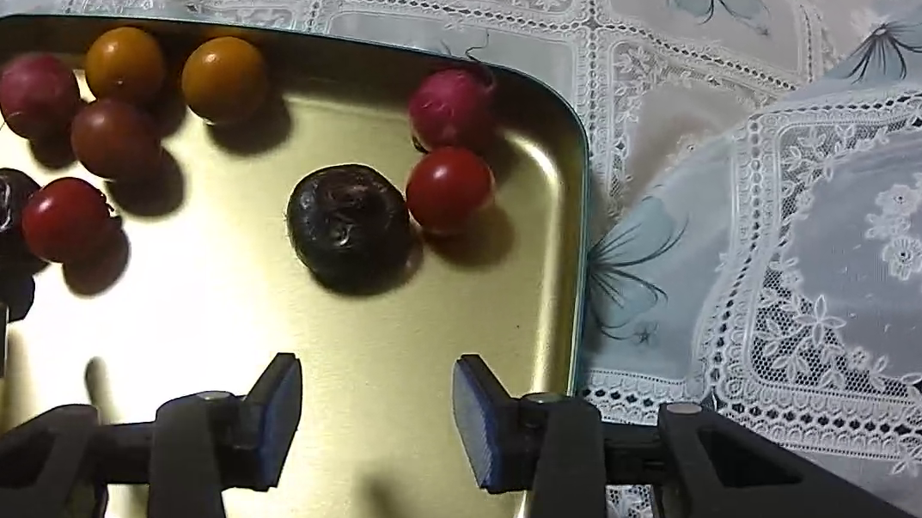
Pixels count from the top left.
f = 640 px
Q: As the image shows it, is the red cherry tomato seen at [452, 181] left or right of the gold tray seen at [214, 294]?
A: Right.
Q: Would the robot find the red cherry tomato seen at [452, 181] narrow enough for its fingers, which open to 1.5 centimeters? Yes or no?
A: No.
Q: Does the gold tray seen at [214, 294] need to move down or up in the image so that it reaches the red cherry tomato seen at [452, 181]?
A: Up.
